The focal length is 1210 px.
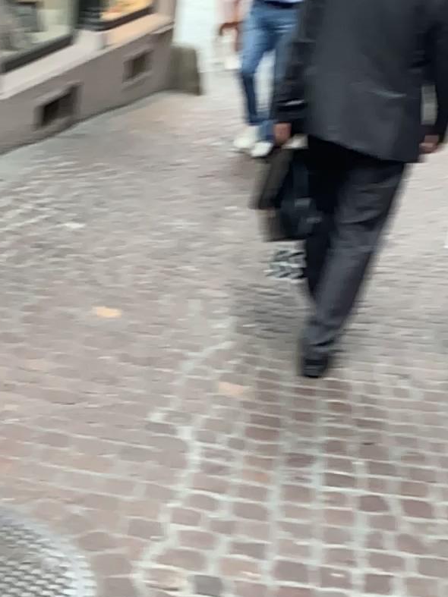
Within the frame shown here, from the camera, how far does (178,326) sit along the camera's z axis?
4.31m

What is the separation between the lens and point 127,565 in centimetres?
267

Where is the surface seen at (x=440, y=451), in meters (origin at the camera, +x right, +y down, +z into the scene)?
(0.64, 0.45, 3.51)

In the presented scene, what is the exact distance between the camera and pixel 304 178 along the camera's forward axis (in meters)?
3.93

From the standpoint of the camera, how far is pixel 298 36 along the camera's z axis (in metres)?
3.91

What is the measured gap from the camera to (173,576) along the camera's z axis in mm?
2647

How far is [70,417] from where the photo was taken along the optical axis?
3.39 metres

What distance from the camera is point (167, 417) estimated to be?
3.51 m

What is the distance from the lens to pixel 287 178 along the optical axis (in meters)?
3.95

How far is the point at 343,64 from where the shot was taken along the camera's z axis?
149 inches
